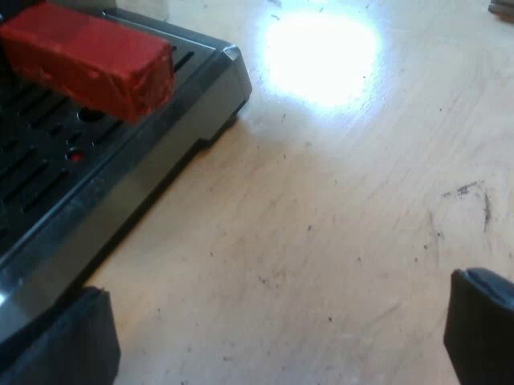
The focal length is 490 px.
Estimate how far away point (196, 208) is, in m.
0.343
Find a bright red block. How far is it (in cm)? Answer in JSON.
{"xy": [113, 67], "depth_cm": 12.8}
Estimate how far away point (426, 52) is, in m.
0.468
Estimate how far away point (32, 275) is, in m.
0.254
